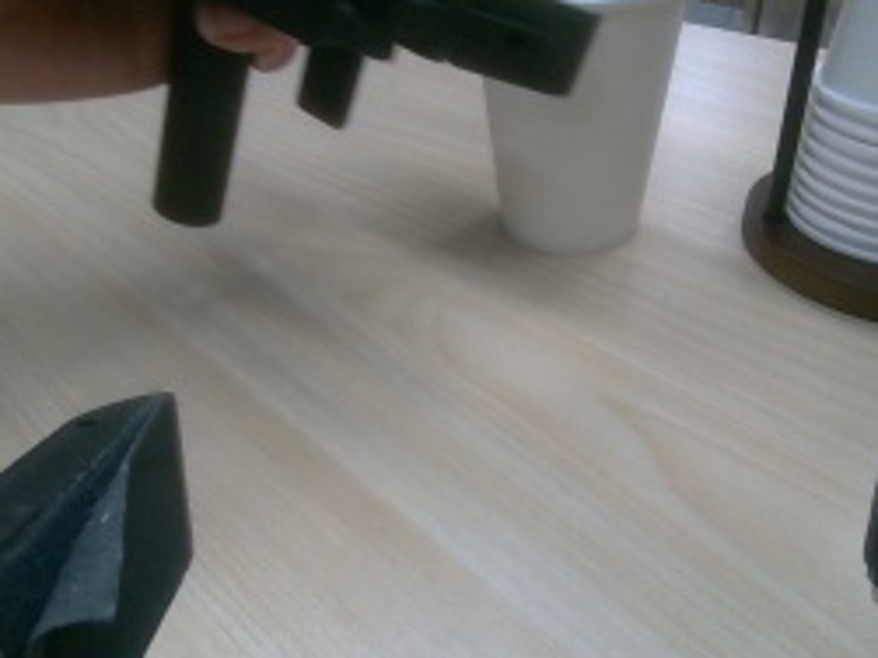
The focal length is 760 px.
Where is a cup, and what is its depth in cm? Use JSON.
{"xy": [589, 110], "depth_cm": 24.1}
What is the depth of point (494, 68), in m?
0.202
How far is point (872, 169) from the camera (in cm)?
23.1
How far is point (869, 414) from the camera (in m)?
0.209
